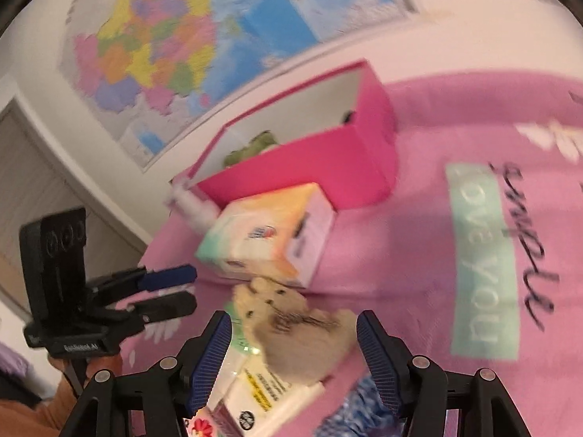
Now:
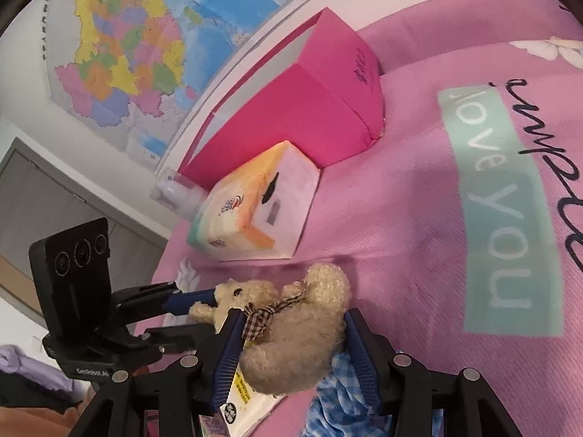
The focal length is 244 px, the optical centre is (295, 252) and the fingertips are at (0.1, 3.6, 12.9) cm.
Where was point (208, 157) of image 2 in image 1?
[232, 178]
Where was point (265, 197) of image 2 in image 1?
[296, 233]
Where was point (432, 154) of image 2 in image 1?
[435, 221]
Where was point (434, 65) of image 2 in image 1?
[446, 136]
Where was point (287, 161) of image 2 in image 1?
[314, 202]
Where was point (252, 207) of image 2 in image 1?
[285, 241]
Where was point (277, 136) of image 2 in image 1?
[306, 176]
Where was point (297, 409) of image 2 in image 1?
[316, 415]
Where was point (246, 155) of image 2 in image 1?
[270, 185]
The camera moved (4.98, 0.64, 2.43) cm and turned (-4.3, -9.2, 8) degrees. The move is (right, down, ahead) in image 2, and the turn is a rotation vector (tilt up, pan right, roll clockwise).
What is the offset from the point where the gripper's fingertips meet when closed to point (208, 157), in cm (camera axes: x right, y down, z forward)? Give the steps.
In image 1: (232, 178)
Lens distortion: too large to triangulate
Depth by eye: about 23.2 cm
Right of the camera: about -9.2 cm
Down from the camera: about -10.0 cm
Offset = (right, down, depth) - fingertips = (-9.2, -10.0, 23.2) - (0.1, 3.6, 12.9) = (-9.3, -13.6, 10.3) cm
If I closed now, would that point be between the fingertips? no
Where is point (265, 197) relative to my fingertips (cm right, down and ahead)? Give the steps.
In image 1: (296, 233)
Lens distortion: small
Corrected for the turn = (296, 233) rotated by (4.3, 9.2, -8) degrees = (332, 211)
Parallax in x = 332 - 265 = 67 px
Pixels from centre = 332 - 295 = 37 px
Depth = (focal length * move right - pixels from centre * move ahead) / parallax = (244 * 4.98 - 37 * 2.43) / 67 = (1215.12 - 89.91) / 67 = 1125.21 / 67 = 16.8 cm
Right of the camera = (x - centre x) * depth / focal length = (265 - 295) * 16.8 / 244 = -2.1 cm
Down from the camera = (y - centre y) * depth / focal length = (197 - 252) * 16.8 / 244 = -3.8 cm
Offset = (right, down, depth) - fingertips = (-2.1, -3.8, 16.8) - (0.1, 3.6, 12.9) = (-2.2, -7.4, 3.9) cm
If I closed now, would that point be between the fingertips? no
